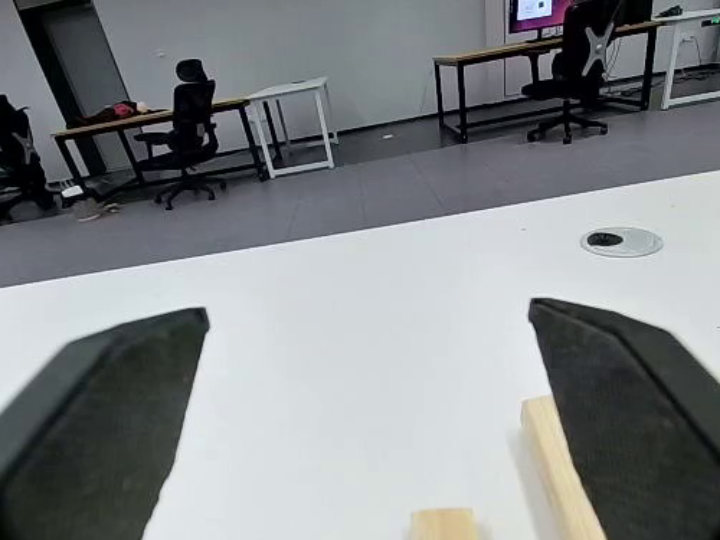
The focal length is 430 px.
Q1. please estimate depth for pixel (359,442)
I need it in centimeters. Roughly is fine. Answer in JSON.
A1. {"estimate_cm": 23}

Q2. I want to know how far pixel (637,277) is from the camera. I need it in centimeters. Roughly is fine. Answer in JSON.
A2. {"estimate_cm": 34}

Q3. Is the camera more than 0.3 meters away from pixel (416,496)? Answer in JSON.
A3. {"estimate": false}

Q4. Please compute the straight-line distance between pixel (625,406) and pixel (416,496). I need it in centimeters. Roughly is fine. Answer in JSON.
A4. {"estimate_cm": 16}

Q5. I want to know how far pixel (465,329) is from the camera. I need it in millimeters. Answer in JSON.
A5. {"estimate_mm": 311}

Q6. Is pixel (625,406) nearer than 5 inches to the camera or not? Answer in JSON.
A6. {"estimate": true}

